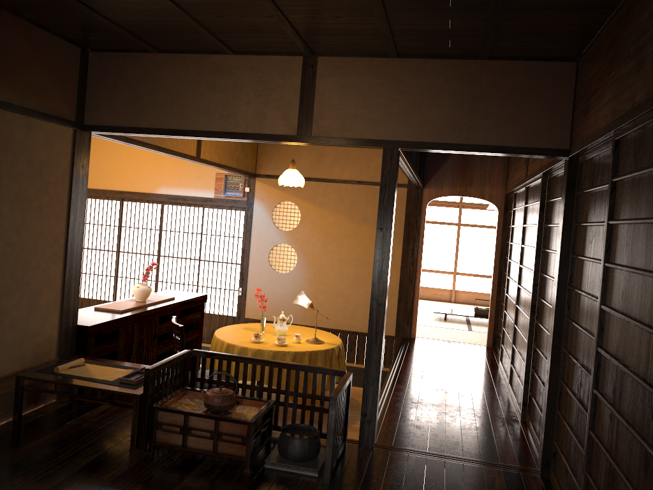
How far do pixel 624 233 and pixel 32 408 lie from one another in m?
3.85

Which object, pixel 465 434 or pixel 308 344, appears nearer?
pixel 465 434

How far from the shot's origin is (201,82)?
13.2ft

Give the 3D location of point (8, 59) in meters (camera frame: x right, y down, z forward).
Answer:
(-1.96, -1.05, 3.49)

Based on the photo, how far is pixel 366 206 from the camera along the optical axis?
303 inches

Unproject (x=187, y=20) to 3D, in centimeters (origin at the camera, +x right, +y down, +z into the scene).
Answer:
(-81, -122, 331)

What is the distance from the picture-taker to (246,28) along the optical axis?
3420 millimetres

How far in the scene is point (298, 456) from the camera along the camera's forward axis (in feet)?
11.0

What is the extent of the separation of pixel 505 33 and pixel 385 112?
912 millimetres

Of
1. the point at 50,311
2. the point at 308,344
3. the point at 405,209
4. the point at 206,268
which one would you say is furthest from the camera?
the point at 206,268

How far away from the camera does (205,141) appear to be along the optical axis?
6.31 metres

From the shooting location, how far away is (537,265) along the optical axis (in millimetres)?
4525

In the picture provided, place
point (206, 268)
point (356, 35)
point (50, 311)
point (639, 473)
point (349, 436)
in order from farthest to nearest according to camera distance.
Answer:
1. point (206, 268)
2. point (349, 436)
3. point (50, 311)
4. point (356, 35)
5. point (639, 473)

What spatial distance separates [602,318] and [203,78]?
2.97 m

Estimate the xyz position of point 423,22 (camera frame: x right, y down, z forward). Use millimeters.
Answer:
(525, -1122, 3072)

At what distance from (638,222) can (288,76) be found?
8.12 feet

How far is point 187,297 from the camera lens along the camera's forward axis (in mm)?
6086

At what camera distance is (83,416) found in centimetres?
391

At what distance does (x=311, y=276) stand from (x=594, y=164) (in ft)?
16.7

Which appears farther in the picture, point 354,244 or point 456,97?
point 354,244

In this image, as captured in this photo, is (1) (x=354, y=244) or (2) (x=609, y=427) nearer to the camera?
(2) (x=609, y=427)

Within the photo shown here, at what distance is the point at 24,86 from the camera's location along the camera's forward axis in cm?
363

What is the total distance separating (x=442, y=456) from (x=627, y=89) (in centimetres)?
254
